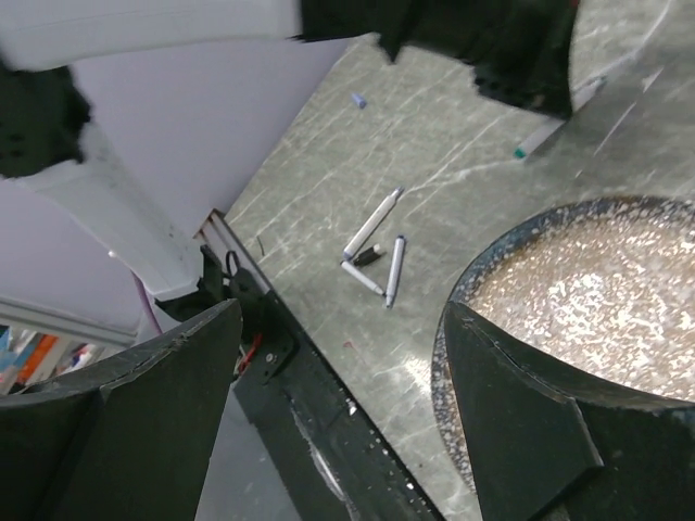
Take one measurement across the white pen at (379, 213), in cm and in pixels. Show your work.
Actual size: about 11.3 cm
Edge pixels: (344, 258), (401, 187)
Size in the image = sqrt((401 - 344)^2 + (258 - 187)^2) = 91 px
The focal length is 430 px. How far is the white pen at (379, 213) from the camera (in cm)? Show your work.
Distance = focal length * actual size / size in the image = 430 * 11.3 / 91 = 53.4 cm
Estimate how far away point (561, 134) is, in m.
0.42
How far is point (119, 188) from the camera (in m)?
0.37
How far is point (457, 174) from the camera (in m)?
0.48
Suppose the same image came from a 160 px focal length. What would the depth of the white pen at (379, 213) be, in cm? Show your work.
Distance = focal length * actual size / size in the image = 160 * 11.3 / 91 = 19.9 cm
